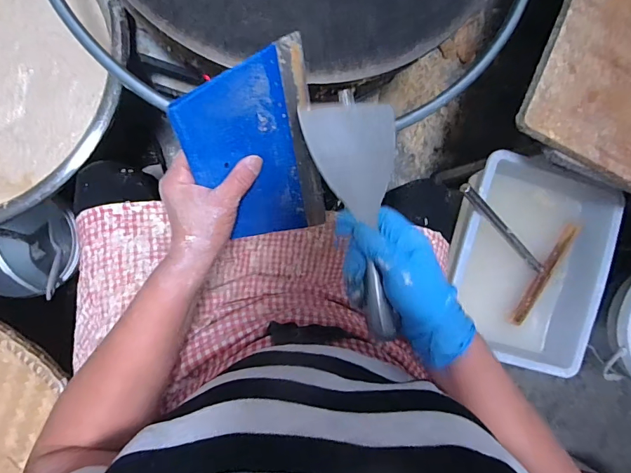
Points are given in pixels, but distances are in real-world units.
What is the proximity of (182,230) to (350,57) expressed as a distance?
1.050ft

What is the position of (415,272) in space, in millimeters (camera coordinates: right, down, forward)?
(82, 30, 332)

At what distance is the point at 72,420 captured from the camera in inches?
12.63

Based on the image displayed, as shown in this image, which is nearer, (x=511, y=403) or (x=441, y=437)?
(x=441, y=437)

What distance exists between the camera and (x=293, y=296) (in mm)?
522

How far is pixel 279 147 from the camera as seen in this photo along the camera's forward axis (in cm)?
37.7

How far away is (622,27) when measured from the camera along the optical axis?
0.605 metres

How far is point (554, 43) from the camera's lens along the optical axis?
585 mm

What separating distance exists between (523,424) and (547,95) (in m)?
0.456

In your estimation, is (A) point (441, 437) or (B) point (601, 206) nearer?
(A) point (441, 437)

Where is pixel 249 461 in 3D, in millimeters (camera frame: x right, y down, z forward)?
(-41, 138, 242)

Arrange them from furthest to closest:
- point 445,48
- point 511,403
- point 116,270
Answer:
point 445,48, point 116,270, point 511,403

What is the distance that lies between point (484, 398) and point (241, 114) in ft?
1.066

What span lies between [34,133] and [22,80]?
0.304 ft

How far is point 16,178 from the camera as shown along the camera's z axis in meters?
0.668

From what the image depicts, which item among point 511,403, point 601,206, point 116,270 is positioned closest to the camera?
point 511,403

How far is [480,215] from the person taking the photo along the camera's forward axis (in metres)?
0.702

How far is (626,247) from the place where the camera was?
1.043m

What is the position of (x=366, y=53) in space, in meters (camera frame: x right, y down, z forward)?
(0.064, -0.235, 0.514)

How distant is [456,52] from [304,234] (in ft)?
2.763

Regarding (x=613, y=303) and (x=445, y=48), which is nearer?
(x=613, y=303)

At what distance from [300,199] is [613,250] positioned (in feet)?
2.142

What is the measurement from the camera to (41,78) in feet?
2.232
